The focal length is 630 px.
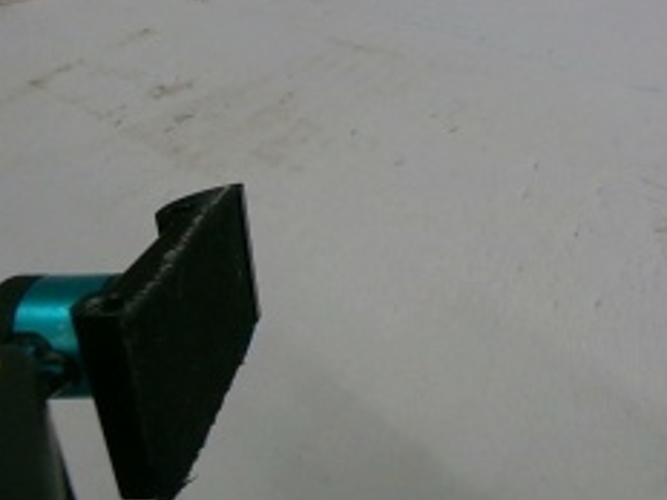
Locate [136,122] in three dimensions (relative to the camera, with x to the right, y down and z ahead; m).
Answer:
(-0.090, -0.059, 0.308)

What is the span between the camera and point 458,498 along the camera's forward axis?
15.5 centimetres

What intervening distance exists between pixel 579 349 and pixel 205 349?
12.7 centimetres

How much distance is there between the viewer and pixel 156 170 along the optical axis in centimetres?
27.7

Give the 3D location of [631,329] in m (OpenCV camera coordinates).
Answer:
(0.092, 0.025, 0.183)

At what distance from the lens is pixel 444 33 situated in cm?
33.8

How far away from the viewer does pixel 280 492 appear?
0.541 feet

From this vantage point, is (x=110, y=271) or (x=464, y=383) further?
(x=110, y=271)

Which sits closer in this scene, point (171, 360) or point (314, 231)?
point (171, 360)

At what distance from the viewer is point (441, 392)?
0.178 metres

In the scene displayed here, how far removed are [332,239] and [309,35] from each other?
0.556 ft

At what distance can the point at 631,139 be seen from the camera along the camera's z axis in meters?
0.249

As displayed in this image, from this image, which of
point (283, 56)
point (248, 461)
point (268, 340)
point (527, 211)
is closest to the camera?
point (248, 461)

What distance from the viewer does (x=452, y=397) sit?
17.6cm

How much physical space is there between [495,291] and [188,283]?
0.437 feet

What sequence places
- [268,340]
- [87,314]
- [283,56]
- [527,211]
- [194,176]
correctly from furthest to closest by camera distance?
[283,56] → [194,176] → [527,211] → [268,340] → [87,314]

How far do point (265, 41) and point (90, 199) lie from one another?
14.1 centimetres

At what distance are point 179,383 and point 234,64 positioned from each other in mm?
279

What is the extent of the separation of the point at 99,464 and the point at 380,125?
6.87 inches

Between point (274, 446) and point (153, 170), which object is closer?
point (274, 446)

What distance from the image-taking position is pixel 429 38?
1.098 feet

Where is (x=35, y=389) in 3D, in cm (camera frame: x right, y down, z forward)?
(-3.0, 1.4, 6.8)

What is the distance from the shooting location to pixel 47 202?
0.272m
